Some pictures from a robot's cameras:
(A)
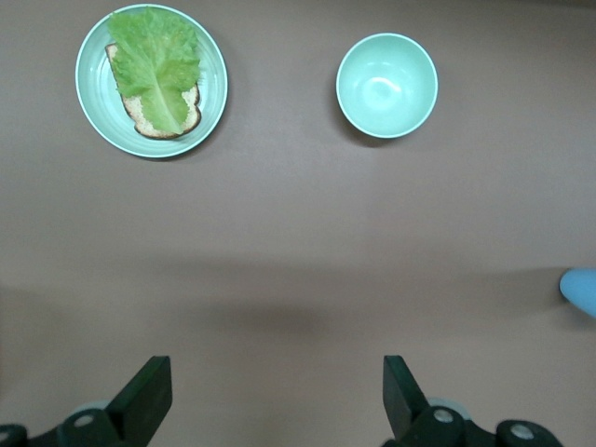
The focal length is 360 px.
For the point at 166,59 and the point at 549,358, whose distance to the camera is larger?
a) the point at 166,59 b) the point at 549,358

b

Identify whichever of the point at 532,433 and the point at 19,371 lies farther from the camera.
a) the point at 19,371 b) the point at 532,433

a

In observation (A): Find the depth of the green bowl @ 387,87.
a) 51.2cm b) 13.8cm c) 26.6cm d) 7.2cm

a

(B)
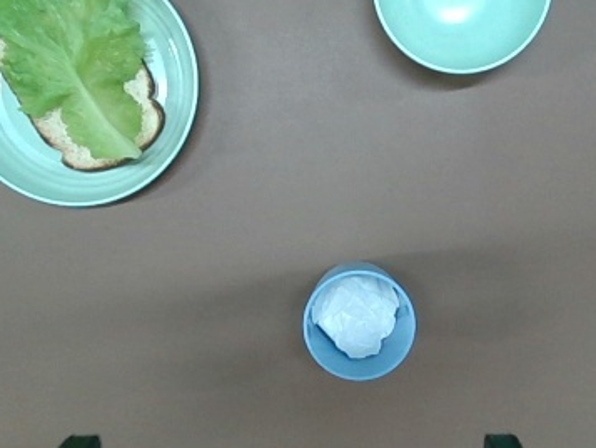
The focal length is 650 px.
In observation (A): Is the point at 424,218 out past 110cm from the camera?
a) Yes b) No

b

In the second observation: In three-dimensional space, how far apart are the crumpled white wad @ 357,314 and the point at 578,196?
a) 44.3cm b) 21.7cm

b

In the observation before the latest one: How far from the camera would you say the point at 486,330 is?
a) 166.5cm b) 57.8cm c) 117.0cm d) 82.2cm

b

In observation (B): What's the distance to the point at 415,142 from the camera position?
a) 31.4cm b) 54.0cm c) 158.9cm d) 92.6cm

b

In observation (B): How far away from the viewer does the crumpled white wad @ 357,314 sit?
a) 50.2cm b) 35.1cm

a

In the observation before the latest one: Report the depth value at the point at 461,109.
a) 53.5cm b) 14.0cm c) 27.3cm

a

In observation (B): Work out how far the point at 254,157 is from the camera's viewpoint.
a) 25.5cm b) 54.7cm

b

